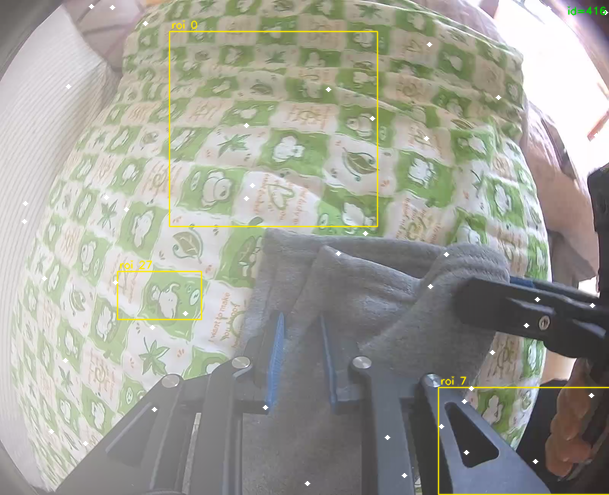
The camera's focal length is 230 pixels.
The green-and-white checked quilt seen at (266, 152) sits 7.3 inches from the camera.
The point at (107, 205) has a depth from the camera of 7.0 inches.
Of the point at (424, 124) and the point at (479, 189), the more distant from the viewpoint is the point at (424, 124).
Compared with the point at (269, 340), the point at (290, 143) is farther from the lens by 3.4 inches.
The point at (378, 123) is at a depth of 7.4 inches.
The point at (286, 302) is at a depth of 5.7 inches.
